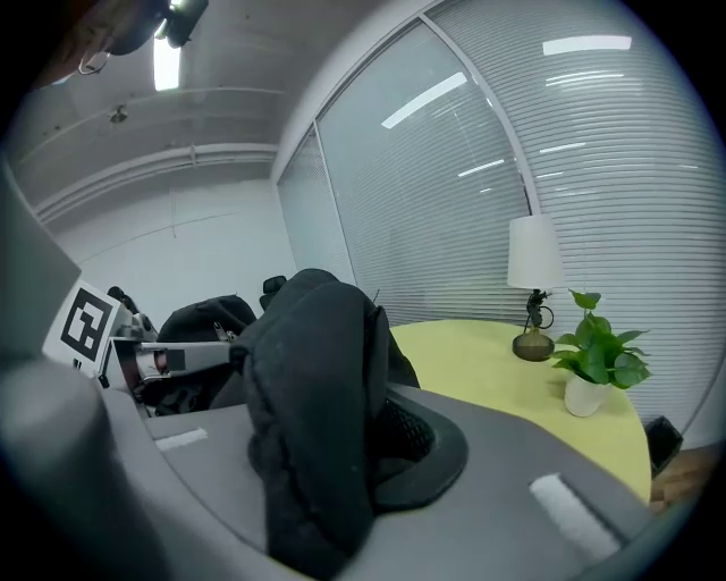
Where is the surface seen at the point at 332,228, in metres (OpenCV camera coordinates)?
(-0.244, -0.500, 1.307)

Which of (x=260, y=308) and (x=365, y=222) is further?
(x=260, y=308)

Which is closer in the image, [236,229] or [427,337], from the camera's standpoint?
[427,337]

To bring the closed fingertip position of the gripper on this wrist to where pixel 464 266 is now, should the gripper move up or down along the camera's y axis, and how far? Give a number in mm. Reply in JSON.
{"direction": "up", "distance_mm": 167}

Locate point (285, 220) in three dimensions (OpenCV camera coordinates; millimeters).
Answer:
(-1001, -906, 1993)

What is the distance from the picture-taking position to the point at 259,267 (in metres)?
1.95

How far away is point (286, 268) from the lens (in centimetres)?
210.2

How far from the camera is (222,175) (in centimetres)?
164.3

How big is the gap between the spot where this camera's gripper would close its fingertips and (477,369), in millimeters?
498

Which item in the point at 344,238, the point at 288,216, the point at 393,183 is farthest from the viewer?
the point at 288,216

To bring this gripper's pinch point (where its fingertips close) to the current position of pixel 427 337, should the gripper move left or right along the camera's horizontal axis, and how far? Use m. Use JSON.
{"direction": "right", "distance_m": 0.284}

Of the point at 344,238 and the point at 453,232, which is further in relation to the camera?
the point at 344,238

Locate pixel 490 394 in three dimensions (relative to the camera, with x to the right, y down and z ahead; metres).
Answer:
(0.309, 0.251, 0.324)

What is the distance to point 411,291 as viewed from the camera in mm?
954

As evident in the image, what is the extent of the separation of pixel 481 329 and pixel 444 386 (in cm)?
35.8

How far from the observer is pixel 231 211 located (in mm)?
1744

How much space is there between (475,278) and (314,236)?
1382 millimetres

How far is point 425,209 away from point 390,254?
32.5 centimetres

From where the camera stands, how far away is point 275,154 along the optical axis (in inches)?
68.41

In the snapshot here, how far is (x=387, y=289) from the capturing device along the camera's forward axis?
108.3cm

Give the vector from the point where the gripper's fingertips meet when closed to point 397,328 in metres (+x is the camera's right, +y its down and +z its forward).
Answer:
(0.187, 0.144, 0.782)

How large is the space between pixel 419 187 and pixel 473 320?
686 millimetres

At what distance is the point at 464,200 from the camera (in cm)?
61.3

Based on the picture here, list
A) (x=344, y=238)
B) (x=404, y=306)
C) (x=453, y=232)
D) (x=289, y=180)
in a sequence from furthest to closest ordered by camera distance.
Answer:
(x=289, y=180) > (x=344, y=238) > (x=404, y=306) > (x=453, y=232)

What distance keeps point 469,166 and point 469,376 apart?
0.78 m

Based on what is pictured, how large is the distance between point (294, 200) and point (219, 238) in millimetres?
1051

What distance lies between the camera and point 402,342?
0.73 meters
